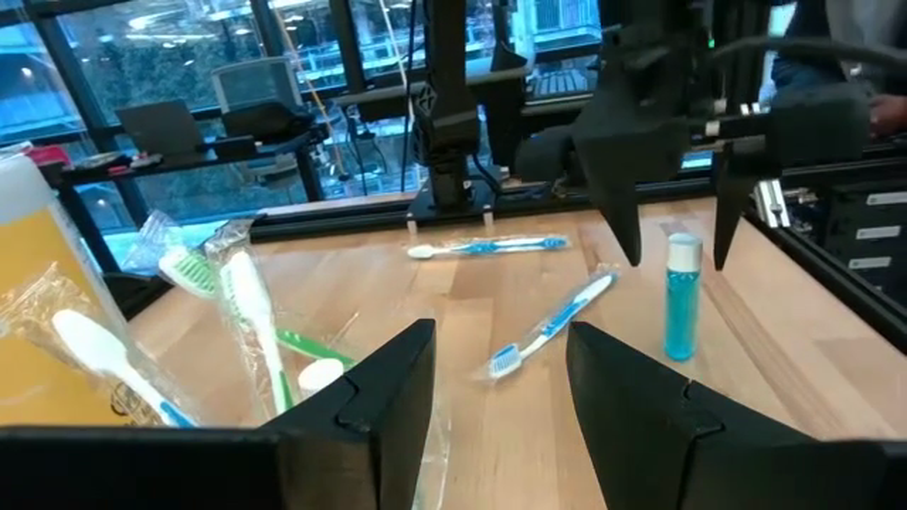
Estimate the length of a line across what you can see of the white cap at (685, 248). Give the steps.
True size ≈ 2.6 cm
Opposite edges: (685, 233), (685, 271)
Size in the image = 271 - 233 = 38 px
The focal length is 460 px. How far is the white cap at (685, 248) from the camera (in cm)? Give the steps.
Depth = focal length · true size / size in the image = 460 · 2.6 / 38 = 31.5 cm
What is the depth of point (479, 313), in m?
0.43
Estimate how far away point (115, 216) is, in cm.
333.6
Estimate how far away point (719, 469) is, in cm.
5.4
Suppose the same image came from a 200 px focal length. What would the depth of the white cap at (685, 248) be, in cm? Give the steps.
Depth = focal length · true size / size in the image = 200 · 2.6 / 38 = 13.7 cm
